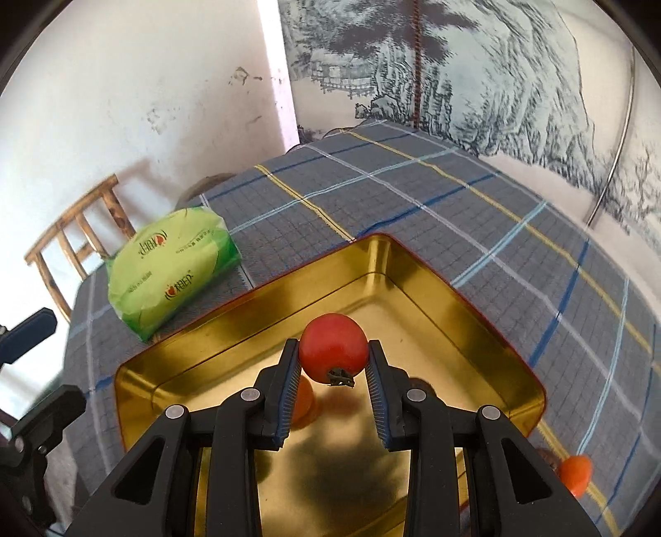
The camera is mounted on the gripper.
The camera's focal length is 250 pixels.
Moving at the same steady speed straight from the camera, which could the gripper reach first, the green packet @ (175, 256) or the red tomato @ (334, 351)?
The red tomato.
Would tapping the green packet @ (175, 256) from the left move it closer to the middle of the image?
Yes.
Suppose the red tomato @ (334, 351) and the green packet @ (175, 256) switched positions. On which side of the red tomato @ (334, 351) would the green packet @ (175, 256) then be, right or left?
Right.
